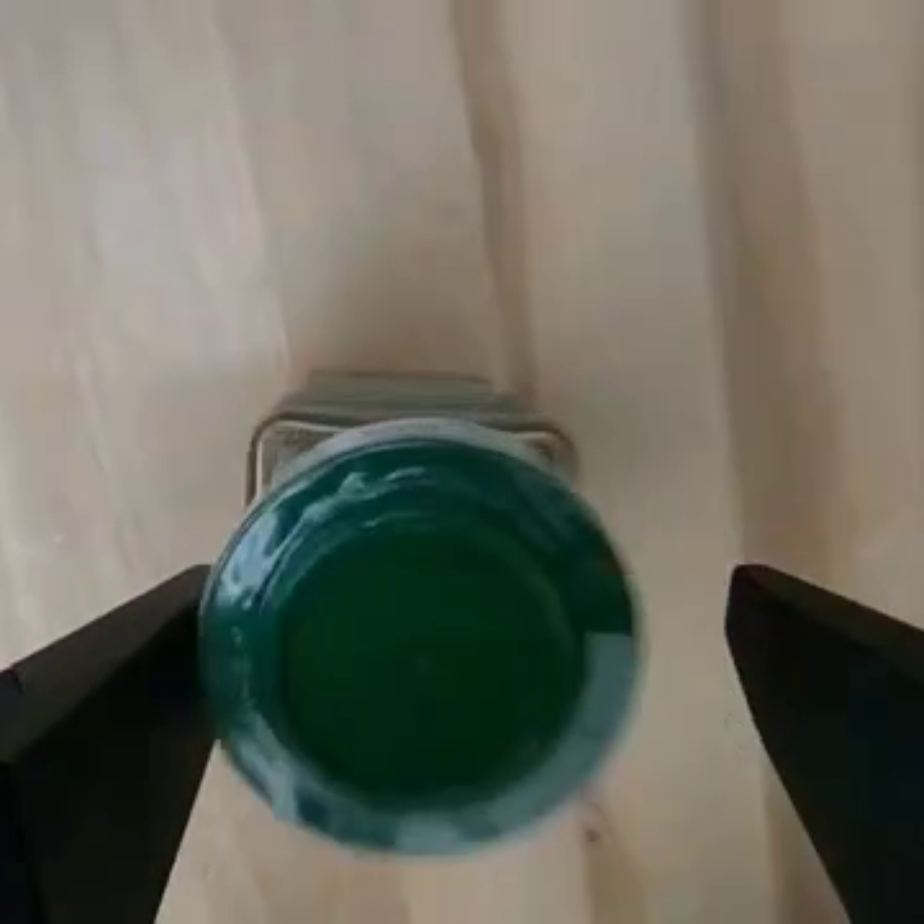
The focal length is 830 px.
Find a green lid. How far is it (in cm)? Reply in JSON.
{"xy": [422, 637], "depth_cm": 8.0}
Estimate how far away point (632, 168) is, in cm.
17.6
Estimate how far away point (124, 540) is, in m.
0.186
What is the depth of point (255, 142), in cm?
17.2
